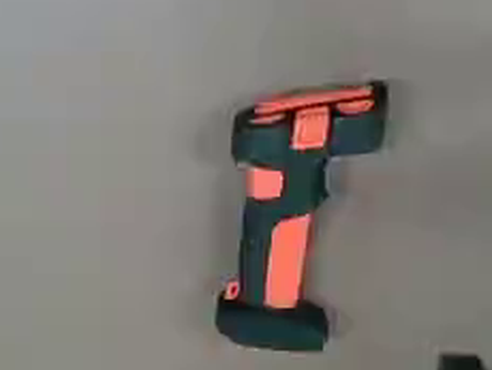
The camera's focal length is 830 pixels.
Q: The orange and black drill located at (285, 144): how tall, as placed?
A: I'd say 6 centimetres.
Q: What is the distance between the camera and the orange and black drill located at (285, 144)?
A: 54 centimetres or so.
